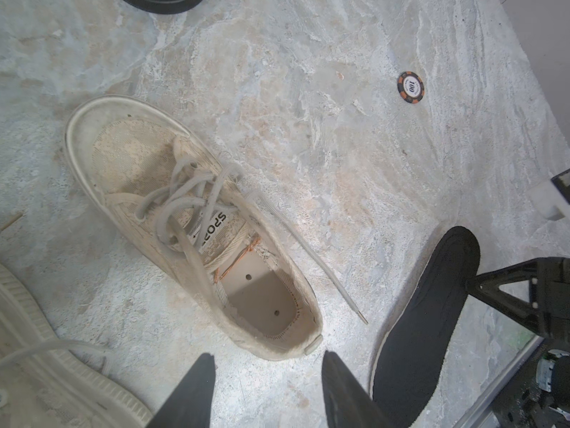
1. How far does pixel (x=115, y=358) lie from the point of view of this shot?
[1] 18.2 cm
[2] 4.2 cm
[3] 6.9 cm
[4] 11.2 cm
1
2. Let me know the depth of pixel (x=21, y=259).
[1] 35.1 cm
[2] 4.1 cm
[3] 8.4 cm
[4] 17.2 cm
4
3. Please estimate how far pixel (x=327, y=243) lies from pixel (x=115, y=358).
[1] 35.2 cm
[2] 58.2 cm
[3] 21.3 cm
3
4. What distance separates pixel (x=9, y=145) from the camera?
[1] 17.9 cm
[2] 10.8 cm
1
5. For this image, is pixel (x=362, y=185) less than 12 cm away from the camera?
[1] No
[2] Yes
1
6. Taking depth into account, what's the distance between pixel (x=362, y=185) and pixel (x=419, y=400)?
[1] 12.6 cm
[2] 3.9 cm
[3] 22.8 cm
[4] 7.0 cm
3
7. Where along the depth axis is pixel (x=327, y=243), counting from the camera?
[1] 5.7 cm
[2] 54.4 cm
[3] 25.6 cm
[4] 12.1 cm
3
